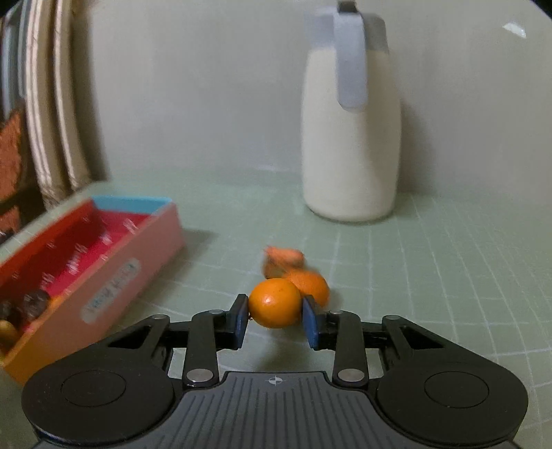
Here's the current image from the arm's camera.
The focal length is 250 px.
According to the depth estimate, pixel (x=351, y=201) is 29.2cm from the camera.
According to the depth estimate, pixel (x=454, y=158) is 34.2cm from the camera.
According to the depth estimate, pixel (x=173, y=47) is 38.8cm from the camera.
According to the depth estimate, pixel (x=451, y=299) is 18.7cm from the camera.
